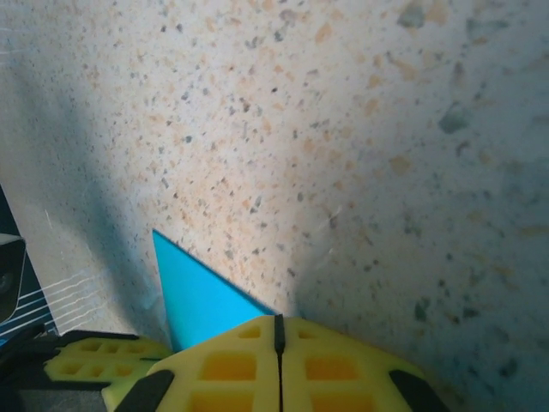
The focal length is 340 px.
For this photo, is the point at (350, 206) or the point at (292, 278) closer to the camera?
The point at (350, 206).

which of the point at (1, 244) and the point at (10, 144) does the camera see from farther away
The point at (10, 144).

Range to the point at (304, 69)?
Approx. 6.8 cm.

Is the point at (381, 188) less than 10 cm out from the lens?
Yes.

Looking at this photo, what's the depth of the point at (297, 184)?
Approx. 7.9 cm.

